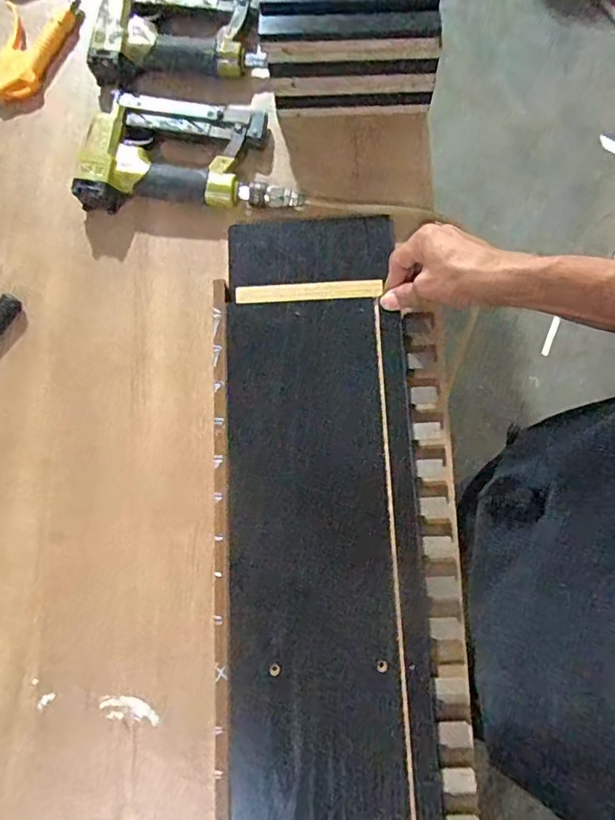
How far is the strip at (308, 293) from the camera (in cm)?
53.6
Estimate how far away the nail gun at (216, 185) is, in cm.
58.6
